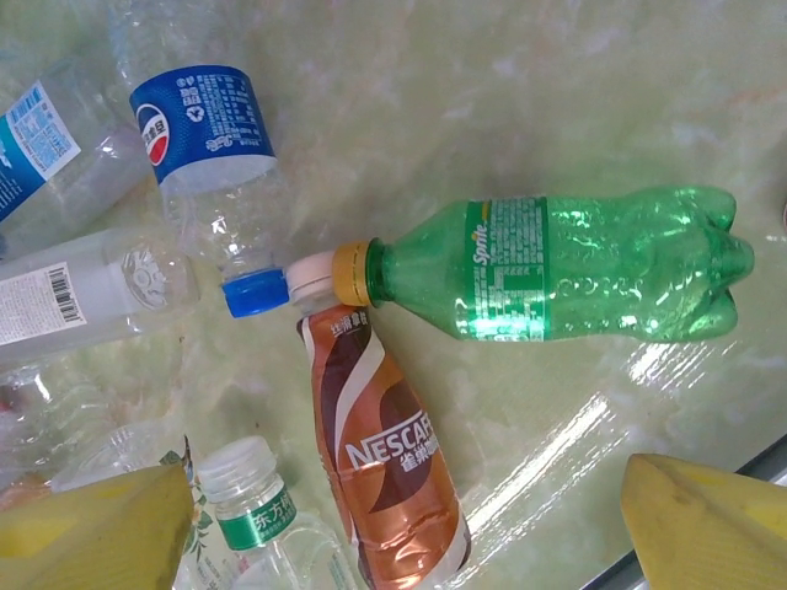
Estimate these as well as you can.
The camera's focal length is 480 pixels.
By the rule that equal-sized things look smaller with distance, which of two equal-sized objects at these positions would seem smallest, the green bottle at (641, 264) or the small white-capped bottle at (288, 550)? the small white-capped bottle
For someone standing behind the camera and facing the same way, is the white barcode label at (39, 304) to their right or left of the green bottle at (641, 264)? left
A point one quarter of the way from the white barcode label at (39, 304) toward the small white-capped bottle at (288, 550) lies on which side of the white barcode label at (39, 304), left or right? right
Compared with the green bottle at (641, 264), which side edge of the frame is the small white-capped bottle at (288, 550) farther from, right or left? right
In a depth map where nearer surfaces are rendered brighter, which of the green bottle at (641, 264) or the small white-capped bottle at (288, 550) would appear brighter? the green bottle
